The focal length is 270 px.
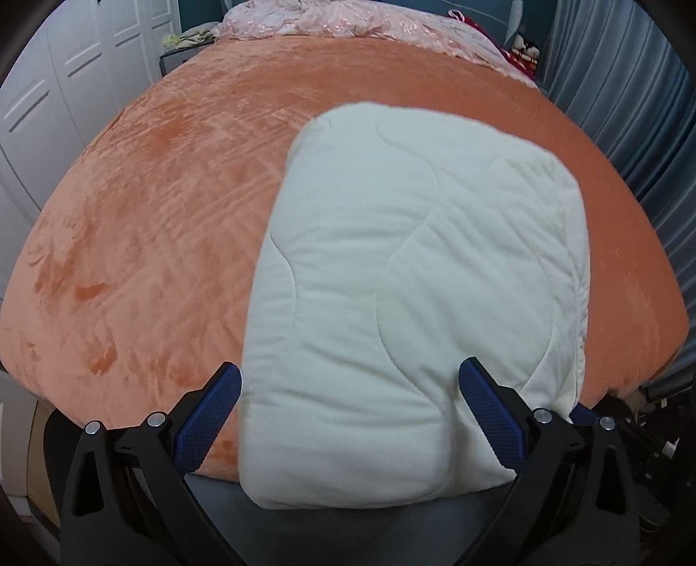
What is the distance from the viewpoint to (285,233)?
0.467ft

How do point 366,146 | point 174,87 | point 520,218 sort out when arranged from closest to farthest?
point 520,218 → point 366,146 → point 174,87

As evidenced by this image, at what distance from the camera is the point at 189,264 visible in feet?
0.740

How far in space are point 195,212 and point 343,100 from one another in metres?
0.346

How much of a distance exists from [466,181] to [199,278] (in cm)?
22.9

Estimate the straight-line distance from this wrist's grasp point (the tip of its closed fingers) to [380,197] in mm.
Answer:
84

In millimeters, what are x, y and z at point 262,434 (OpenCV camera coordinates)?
(-36, 65, 98)

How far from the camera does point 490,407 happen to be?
0.079 meters

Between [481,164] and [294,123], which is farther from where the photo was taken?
[294,123]

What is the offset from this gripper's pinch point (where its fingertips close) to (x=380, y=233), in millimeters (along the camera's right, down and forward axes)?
(17, -59, 1)

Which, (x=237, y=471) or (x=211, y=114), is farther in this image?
(x=211, y=114)

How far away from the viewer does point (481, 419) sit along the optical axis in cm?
8.4

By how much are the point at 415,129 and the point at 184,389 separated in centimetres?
26.4

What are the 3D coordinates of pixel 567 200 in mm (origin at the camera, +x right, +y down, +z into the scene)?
(172, -65, 150)

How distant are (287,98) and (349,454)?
54.0 centimetres

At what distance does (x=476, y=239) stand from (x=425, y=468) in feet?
0.386

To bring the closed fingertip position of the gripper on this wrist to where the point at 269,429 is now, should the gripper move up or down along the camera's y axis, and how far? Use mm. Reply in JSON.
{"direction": "down", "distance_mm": 28}

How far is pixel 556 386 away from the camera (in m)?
0.112

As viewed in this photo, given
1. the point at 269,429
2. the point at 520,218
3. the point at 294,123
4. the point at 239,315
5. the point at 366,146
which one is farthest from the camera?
the point at 294,123

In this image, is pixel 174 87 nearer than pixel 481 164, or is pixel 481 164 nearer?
pixel 481 164

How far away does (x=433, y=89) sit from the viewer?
0.505 metres

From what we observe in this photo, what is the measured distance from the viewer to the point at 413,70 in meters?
0.586

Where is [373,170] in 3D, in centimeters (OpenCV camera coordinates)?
(1.5, -6.8, 15.1)

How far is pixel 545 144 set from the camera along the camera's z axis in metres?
0.466

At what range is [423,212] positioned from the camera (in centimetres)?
13.7

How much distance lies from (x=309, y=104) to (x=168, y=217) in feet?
1.040

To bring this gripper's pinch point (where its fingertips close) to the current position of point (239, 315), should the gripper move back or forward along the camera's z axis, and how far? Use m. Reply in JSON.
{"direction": "forward", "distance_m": 0.077}
